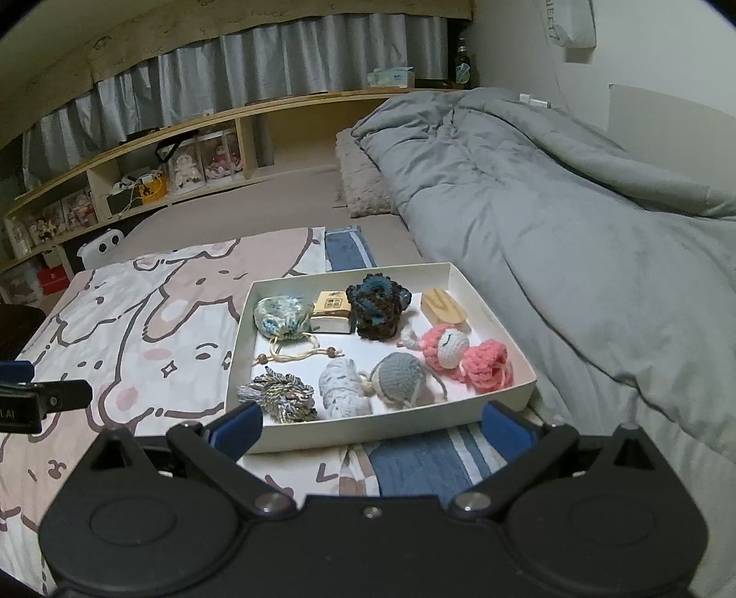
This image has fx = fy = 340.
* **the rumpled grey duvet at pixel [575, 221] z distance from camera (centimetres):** 40.1
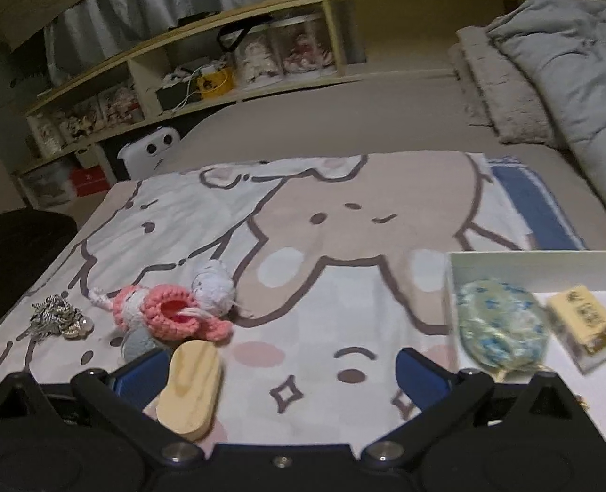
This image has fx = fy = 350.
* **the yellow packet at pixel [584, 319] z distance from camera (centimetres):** 22.6
